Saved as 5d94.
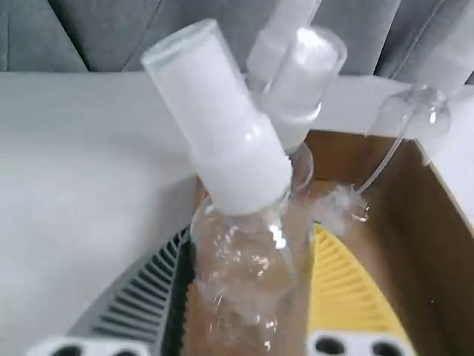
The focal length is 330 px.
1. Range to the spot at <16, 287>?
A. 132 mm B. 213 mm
B
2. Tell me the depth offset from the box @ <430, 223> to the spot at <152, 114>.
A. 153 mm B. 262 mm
A
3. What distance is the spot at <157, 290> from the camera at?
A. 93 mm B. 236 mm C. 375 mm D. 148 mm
A
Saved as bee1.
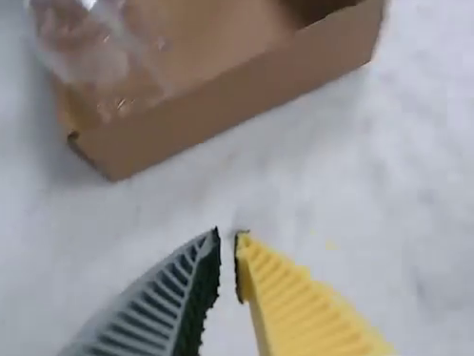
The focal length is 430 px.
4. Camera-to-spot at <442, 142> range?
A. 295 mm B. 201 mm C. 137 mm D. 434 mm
B
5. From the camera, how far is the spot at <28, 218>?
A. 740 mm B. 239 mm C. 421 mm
B
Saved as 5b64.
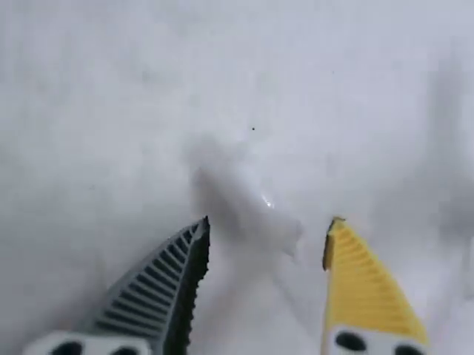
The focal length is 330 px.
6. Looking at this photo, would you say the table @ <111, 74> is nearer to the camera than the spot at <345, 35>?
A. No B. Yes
B
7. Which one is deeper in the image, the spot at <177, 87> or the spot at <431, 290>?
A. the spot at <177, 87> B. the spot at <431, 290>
B
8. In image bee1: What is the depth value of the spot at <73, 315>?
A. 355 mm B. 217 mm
B
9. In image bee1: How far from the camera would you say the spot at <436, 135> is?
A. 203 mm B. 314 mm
A
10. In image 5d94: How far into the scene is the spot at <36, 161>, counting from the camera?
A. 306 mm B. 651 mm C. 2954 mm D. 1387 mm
A
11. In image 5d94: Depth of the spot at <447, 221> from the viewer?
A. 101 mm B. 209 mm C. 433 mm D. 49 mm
B
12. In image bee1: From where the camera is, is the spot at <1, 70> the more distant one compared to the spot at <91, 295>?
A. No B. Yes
B
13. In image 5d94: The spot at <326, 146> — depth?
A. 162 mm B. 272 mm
B
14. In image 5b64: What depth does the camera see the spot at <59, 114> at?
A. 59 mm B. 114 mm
B
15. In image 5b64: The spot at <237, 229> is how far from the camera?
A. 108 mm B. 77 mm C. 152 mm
C
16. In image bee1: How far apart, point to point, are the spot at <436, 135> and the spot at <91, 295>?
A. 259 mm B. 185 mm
B
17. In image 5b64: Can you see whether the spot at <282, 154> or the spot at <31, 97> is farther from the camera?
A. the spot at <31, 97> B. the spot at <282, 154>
B
